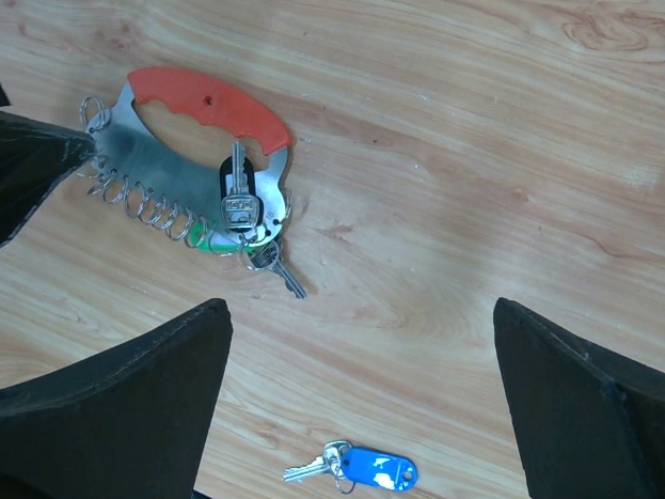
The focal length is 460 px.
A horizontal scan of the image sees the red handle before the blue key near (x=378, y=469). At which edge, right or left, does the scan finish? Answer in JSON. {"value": "right"}
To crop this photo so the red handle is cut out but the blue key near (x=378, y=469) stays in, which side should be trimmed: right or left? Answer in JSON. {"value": "left"}
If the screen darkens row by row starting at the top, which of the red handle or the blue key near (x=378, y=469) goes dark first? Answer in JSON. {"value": "the red handle"}
